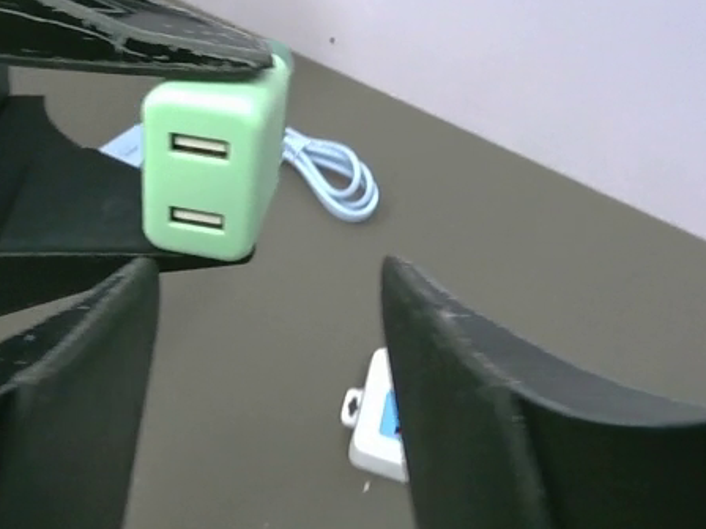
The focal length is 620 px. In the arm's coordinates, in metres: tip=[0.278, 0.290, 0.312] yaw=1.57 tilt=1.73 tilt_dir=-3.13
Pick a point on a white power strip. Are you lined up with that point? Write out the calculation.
White power strip: pixel (374, 451)
Spot straight below the gripper: (269, 271)
Error right in the image ≈ 0.082 m
Error up in the image ≈ 0.086 m, ignoring height (the point only appears below the landing spot because of the viewpoint)
Image right, in the arm's axes = (cos(yaw), sin(yaw)) = (cos(1.57), sin(1.57)) = (0.001, 1.000)
Image up, in the arm's axes = (-sin(yaw), cos(yaw)) = (-1.000, 0.001)
Move = error right × image right + error up × image up = 0.082 × (0.001, 1.000) + 0.086 × (-1.000, 0.001) = (-0.086, 0.082) m
New position = tip + move = (0.278, 0.290) + (-0.086, 0.082) = (0.192, 0.372) m
Distance to move = √((-0.086)² + 0.082²) = 0.119 m
Lined up (within 0.02 m)? 0.119 ≥ 0.02, so no
